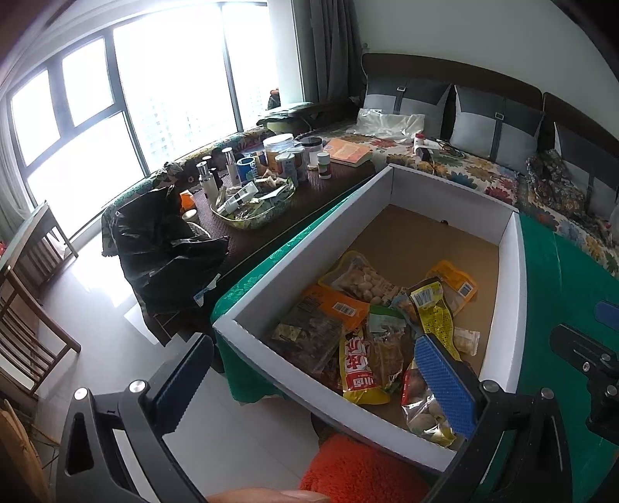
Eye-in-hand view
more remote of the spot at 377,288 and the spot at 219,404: The spot at 219,404
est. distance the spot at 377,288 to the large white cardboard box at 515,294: 22.0 centimeters
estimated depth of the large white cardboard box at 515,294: 24.9 centimeters
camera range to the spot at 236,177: 81.2 centimeters
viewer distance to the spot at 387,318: 31.8 centimeters
